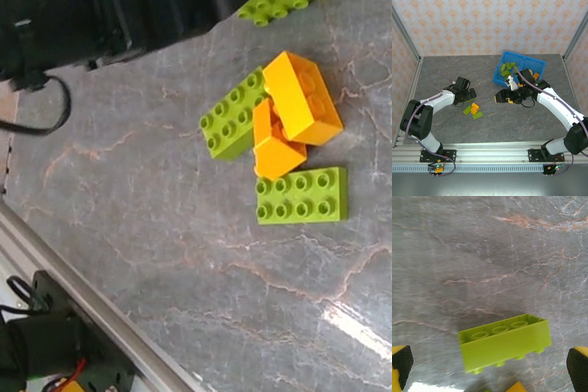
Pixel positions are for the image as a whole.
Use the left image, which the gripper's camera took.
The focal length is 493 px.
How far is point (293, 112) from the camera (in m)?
0.277
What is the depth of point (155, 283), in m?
0.425
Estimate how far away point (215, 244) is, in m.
0.371
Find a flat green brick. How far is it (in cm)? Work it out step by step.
Position in the image: (303, 195)
Edges: (300, 171), (302, 223)
Size in pixels = √((302 − 300)² + (223 − 171)²) = 52 px
True size ≈ 3.1 cm
Depth = focal length × true size ÷ size in pixels = 493 × 3.1 ÷ 52 = 29.4 cm
